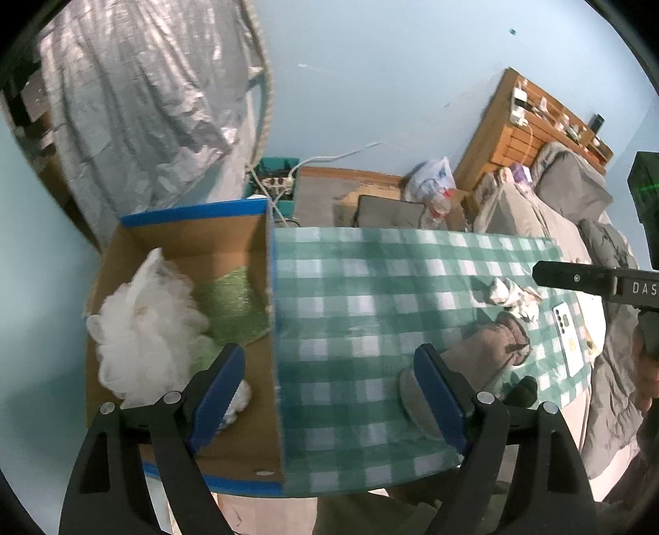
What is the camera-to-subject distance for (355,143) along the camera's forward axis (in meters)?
1.216

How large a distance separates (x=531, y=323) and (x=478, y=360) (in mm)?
201

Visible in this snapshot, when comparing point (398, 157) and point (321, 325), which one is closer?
point (321, 325)

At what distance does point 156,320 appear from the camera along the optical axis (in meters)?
0.209

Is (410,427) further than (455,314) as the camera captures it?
No

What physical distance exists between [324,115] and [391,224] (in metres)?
0.641

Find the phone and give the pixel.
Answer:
(571,342)

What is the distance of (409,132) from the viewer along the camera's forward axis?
1122 millimetres

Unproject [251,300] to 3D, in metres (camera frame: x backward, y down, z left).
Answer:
(-0.330, 0.032, 0.102)

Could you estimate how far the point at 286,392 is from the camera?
0.287 m

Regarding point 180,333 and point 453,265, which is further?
point 453,265

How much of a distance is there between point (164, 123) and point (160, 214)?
0.240 meters

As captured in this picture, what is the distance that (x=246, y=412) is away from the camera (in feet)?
0.873

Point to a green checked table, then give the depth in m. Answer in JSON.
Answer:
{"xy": [350, 296], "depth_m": 0.353}

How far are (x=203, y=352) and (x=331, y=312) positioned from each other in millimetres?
174

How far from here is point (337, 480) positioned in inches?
9.35

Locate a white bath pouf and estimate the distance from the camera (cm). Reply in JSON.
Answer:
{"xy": [140, 329], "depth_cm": 19.8}

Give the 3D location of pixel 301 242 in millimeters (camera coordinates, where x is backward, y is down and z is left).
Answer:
(-383, -52, 39)

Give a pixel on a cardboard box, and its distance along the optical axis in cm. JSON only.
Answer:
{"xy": [263, 412], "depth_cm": 26.9}

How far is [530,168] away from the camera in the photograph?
92.9cm

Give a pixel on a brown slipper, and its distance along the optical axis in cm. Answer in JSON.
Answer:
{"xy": [473, 353], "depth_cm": 27.9}

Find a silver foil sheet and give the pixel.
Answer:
(136, 106)

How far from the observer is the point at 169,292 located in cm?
22.8
